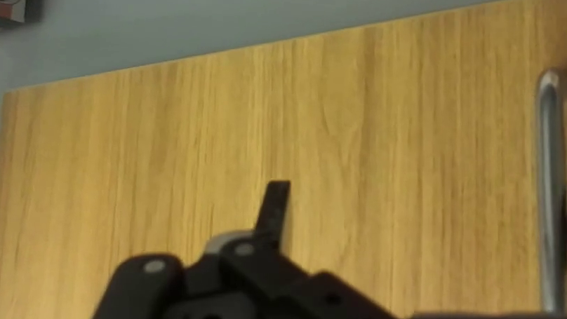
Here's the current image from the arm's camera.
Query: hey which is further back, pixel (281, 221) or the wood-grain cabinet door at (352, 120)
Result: The wood-grain cabinet door at (352, 120)
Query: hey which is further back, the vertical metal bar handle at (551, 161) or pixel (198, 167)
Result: Pixel (198, 167)
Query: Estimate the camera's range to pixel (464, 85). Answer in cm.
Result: 18.6 centimeters
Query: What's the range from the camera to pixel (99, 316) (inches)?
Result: 3.9 inches
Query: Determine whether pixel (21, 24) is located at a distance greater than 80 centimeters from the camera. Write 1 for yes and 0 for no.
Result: 1
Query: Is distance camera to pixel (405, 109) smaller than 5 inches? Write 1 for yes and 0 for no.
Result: 0
